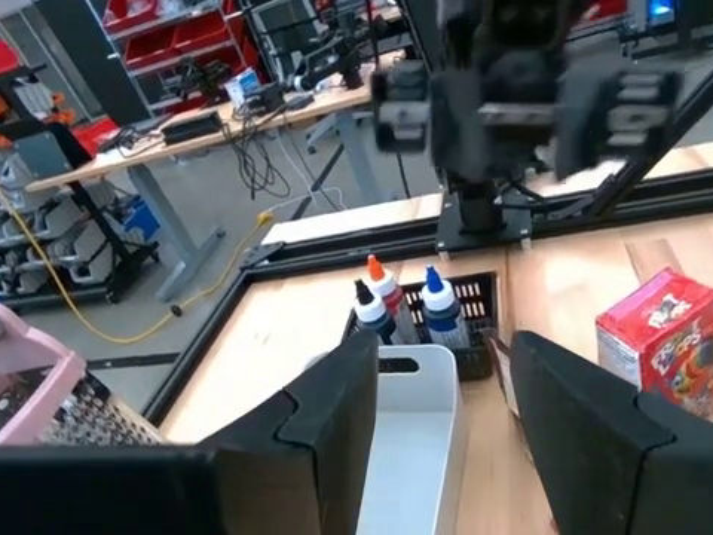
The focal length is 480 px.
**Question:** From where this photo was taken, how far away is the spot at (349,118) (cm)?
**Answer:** About 230 centimeters.

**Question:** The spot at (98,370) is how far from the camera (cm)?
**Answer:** About 235 centimeters.

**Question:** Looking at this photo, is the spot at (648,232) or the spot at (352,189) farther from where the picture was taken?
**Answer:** The spot at (352,189).

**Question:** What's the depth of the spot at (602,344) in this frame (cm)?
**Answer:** About 31 centimeters.

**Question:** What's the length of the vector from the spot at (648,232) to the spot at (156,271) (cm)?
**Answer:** About 298 centimeters.

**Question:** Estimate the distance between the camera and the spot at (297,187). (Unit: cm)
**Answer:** About 337 centimeters.

